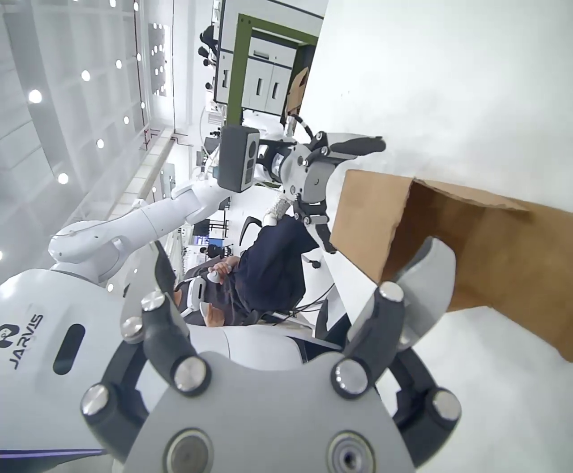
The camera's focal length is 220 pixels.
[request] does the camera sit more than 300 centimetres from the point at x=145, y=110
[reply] yes
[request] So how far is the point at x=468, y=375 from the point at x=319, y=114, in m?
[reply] 0.464 metres
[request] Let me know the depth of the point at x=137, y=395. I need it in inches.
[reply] 2.5 inches
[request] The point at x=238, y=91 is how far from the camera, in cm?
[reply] 81.9 centimetres
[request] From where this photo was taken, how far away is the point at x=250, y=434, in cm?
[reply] 4.5 centimetres
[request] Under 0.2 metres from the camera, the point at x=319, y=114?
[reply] no
